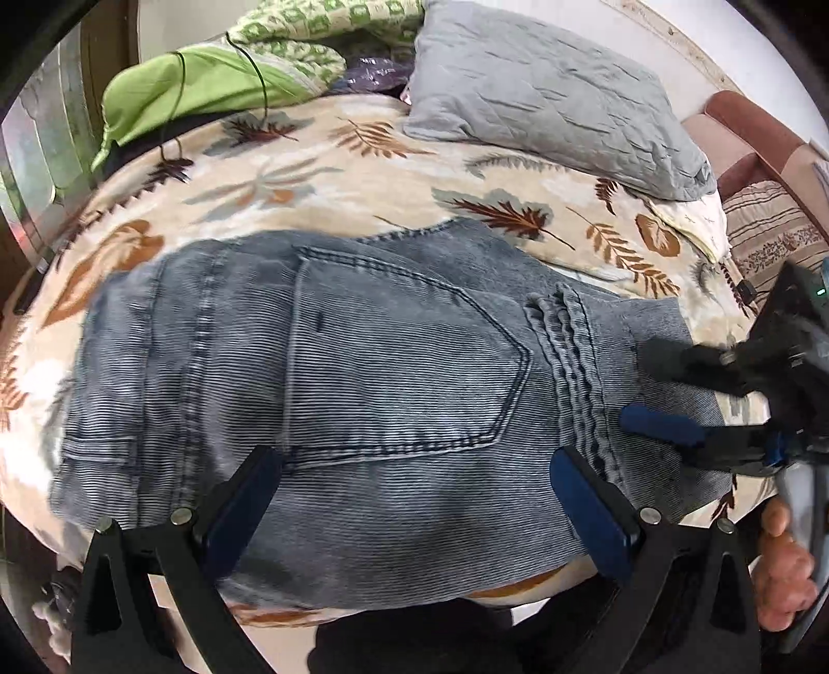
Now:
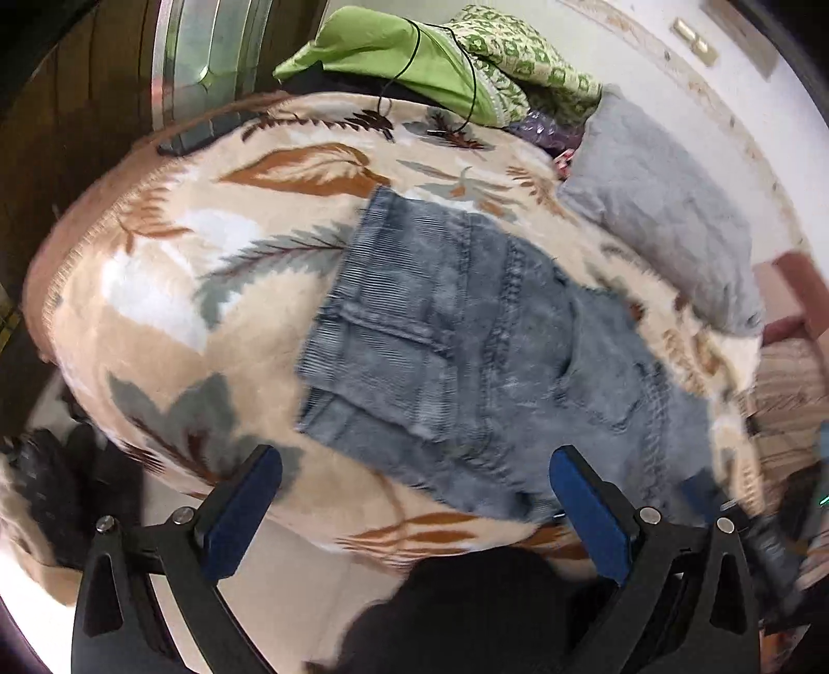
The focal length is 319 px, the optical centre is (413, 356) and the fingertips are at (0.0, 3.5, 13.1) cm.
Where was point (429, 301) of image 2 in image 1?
[114, 405]
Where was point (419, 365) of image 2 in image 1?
[103, 490]
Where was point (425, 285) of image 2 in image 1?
[112, 387]
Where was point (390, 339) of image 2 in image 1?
[90, 467]
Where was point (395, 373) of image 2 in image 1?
[89, 505]
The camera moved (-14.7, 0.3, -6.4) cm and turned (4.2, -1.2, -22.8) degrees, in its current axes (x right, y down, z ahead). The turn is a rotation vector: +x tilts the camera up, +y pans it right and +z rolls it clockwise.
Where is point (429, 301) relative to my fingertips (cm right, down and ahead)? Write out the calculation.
Match in image 1: (114, 405)
Lens distortion: too large to triangulate
Estimated depth ≈ 16.5 cm
Right of the camera = (x - centre x) · depth / focal length = (429 - 413) · 16.5 / 319 = 0.8 cm
Down from the camera = (y - centre y) · depth / focal length = (301 - 356) · 16.5 / 319 = -2.8 cm
Offset = (right, down, depth) - fingertips = (0.8, -2.8, 16.5) - (0.0, 3.5, 13.1) = (0.8, -6.3, 3.4) cm
Is that point where the fingertips would close? no
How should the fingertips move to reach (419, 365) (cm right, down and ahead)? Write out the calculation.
Match in image 1: (103, 490)
Lens distortion: too large to triangulate
Estimated depth ≈ 15.0 cm
Right of the camera = (x - centre x) · depth / focal length = (419 - 413) · 15.0 / 319 = 0.3 cm
Down from the camera = (y - centre y) · depth / focal length = (365 - 356) · 15.0 / 319 = 0.4 cm
Offset = (right, down, depth) - fingertips = (0.3, 0.4, 15.0) - (0.0, 3.5, 13.1) = (0.3, -3.1, 1.9) cm
Is that point where the fingertips would close? no
